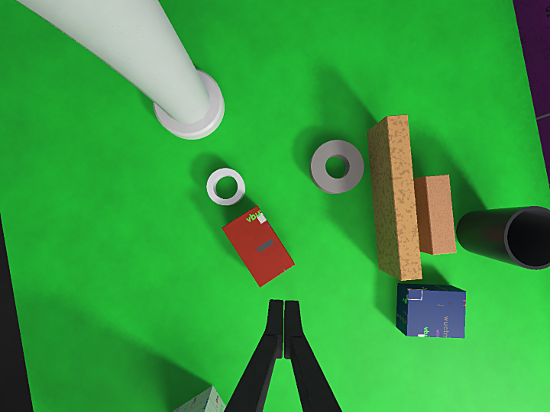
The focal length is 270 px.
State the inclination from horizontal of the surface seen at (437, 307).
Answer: Approximately 0 deg
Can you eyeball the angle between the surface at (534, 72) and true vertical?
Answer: Approximately 0 deg
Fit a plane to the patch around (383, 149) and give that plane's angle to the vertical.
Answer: Approximately 0 deg
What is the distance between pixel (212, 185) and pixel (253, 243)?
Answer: Approximately 9 centimetres
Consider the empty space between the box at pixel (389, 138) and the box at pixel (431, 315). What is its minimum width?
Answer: Approximately 2 centimetres
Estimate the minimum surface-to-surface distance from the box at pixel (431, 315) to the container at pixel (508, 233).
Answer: Approximately 5 centimetres
